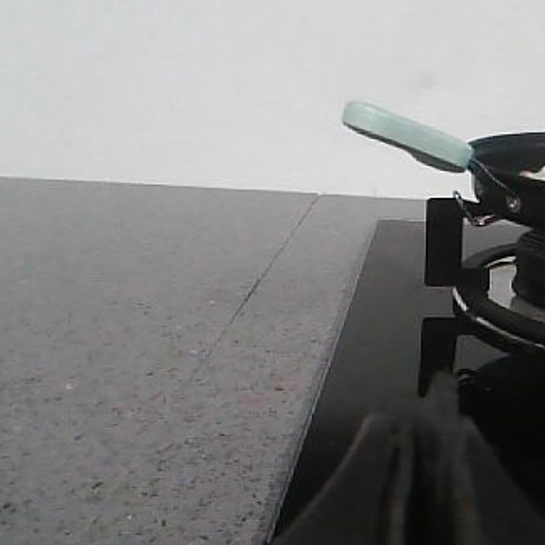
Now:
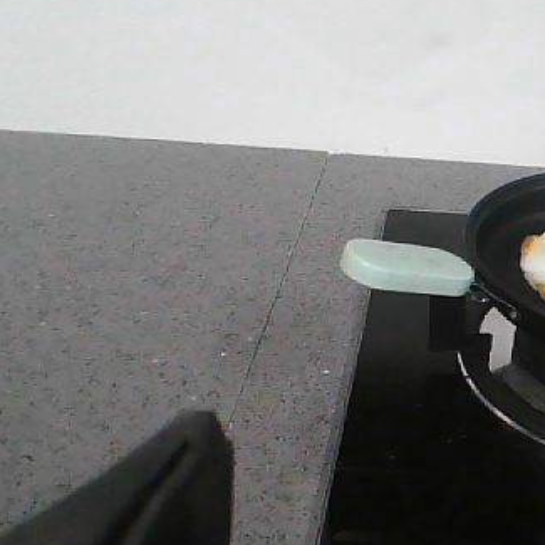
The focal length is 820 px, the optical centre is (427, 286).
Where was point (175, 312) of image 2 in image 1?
[161, 278]
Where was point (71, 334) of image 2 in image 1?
[52, 288]
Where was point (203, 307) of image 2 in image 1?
[191, 275]
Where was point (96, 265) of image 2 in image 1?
[82, 250]
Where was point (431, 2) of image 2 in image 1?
[418, 42]
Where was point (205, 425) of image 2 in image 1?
on the gripper
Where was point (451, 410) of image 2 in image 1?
[451, 333]
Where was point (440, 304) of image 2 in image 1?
[437, 218]
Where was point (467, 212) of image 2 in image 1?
hidden
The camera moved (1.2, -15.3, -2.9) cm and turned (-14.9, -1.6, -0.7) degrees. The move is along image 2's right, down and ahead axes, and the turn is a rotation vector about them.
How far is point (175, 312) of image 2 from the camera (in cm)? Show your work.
Same point in image 1: (161, 278)
Lens distortion: small
Without the rotation = (161, 278) rotated by (14.9, 1.6, 0.7) degrees = (178, 57)
Parallax in y = 57 - 312 = -255 px
Pixels from centre = 57 - 286 = -229 px
Depth = (focal length * move down - pixels from centre * move ahead) / parallax = (820 * (-15.3) - (-229) * (-2.9)) / (-255) = (-12546 - 664.1) / (-255) = -13210.1 / (-255) = 51.8 cm
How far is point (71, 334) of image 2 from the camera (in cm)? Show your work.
Same point in image 1: (52, 288)
Lens distortion: small
Without the rotation = (52, 288) rotated by (14.9, 1.6, 0.7) degrees = (68, 67)
Parallax in y = 67 - 334 = -267 px
Pixels from centre = 67 - 286 = -219 px
Depth = (focal length * move down - pixels from centre * move ahead) / parallax = (820 * (-15.3) - (-219) * (-2.9)) / (-267) = (-12546 - 635.1) / (-267) = -13181.1 / (-267) = 49.4 cm
